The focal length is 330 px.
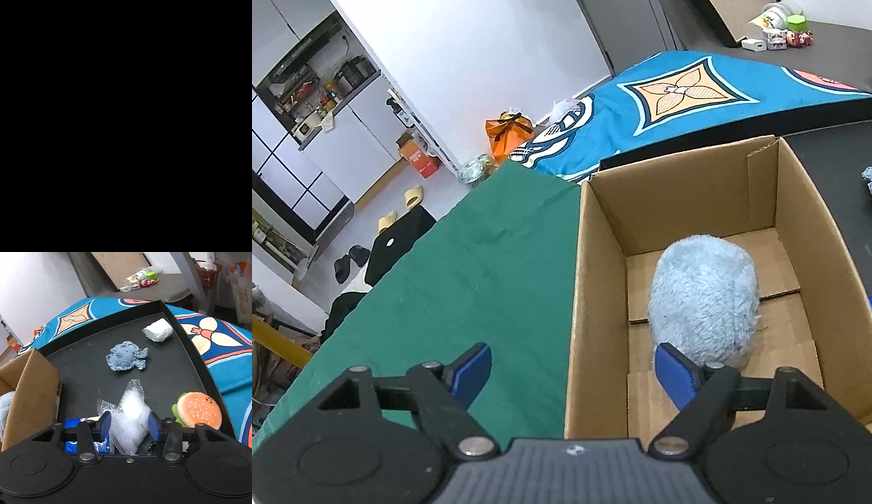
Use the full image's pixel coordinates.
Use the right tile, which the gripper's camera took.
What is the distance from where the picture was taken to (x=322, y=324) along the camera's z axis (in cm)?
141.8

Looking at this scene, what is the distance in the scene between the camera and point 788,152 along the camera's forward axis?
0.18 metres

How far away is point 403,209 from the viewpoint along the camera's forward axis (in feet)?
6.05

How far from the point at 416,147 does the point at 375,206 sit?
0.67 meters

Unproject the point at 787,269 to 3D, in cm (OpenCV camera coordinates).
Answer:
(17.7, 1.2, 21.9)

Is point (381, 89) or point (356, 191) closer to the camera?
point (381, 89)

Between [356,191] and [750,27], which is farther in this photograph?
[356,191]

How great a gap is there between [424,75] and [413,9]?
12.37 inches

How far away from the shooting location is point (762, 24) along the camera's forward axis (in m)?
0.50

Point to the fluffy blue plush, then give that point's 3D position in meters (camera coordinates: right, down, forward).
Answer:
(705, 297), at (0.079, 0.025, 0.172)

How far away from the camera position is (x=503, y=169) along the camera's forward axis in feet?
1.81

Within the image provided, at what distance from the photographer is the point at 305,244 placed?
2491mm

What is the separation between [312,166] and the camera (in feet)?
7.54

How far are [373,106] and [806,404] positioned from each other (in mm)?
2665

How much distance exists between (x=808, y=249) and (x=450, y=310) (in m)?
0.38

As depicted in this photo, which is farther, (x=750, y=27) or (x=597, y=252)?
(x=750, y=27)

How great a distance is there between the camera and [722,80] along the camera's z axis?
43.1 cm

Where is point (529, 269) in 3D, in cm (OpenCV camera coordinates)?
(-3.7, 2.0, 37.9)
